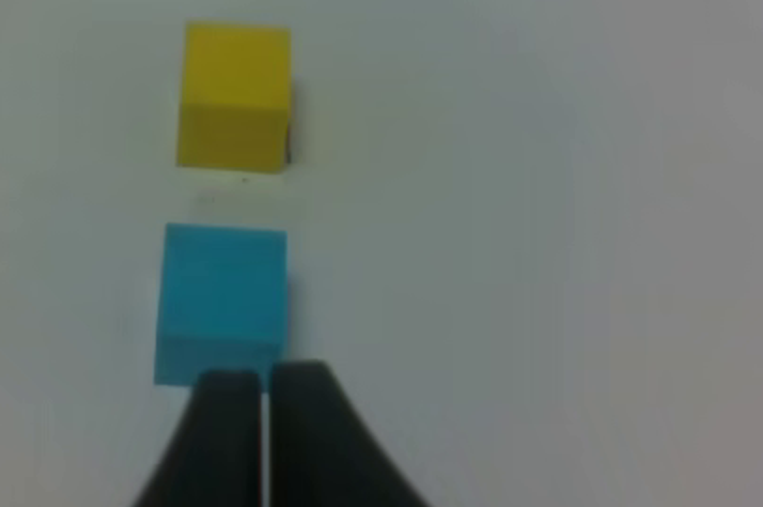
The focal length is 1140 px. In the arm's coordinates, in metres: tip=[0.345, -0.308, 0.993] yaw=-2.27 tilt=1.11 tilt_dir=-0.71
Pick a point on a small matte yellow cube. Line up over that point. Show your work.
Small matte yellow cube: at (235, 113)
Where the gripper would land: below the image
Error right in the image: about 0.017 m
Error up in the image: about 0.216 m
Image right, in the arm's axes = (cos(yaw), sin(yaw)) = (cos(-2.27), sin(-2.27)) = (-0.644, -0.765)
Image up, in the arm's axes = (-sin(yaw), cos(yaw)) = (0.765, -0.644)
Move = error right * image right + error up * image up = 0.017 * (-0.644, -0.765) + 0.216 * (0.765, -0.644) = (0.154, -0.152) m
New position = tip + move = (0.345, -0.308) + (0.154, -0.152) = (0.499, -0.460) m
Length of the move = sqrt(0.154^2 + (-0.152)^2) = 0.216 m
Lined up to begin with (within 0.02 m)? 0.216 >= 0.02, so no
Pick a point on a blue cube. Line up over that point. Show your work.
Blue cube: at (222, 303)
Where the gripper would land: below the image
Error right in the image: about 0.011 m
Error up in the image: about 0.137 m
Image right, in the arm's axes = (cos(yaw), sin(yaw)) = (cos(-2.27), sin(-2.27)) = (-0.644, -0.765)
Image up, in the arm's axes = (-sin(yaw), cos(yaw)) = (0.765, -0.644)
Move = error right * image right + error up * image up = 0.011 * (-0.644, -0.765) + 0.137 * (0.765, -0.644) = (0.098, -0.097) m
New position = tip + move = (0.345, -0.308) + (0.098, -0.097) = (0.443, -0.405) m
Length of the move = sqrt(0.098^2 + (-0.097)^2) = 0.138 m
Lined up to begin with (within 0.02 m)? 0.138 >= 0.02, so no
